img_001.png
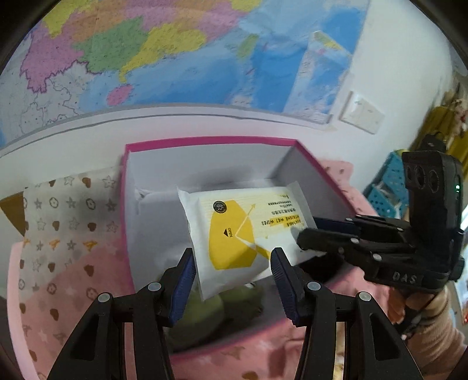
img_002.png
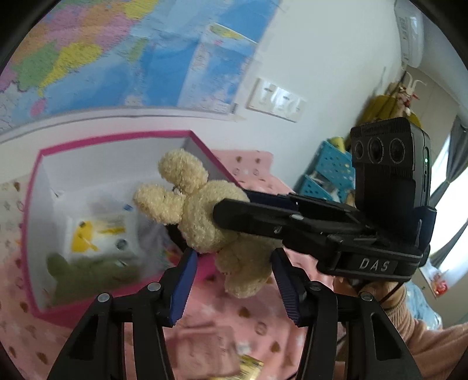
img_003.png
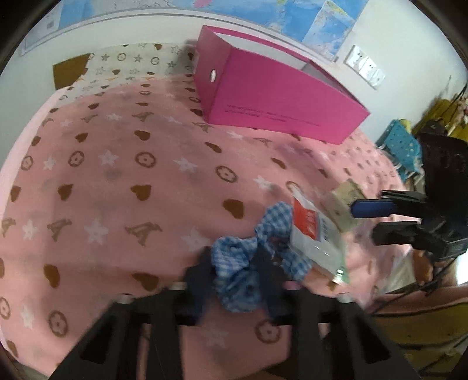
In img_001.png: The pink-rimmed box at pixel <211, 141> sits 248 millimetres from the camera.
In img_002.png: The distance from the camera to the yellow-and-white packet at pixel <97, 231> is 202 millimetres.
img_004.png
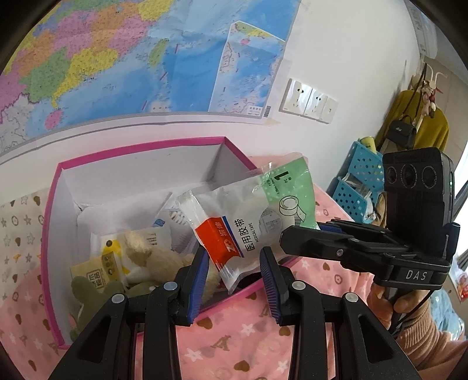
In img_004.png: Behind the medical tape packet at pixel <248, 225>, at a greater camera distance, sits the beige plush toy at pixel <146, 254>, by 52 millimetres.
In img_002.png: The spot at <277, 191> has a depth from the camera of 506 millimetres.
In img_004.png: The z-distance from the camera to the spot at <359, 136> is 677 millimetres.
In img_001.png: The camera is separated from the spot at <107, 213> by 241 millimetres.
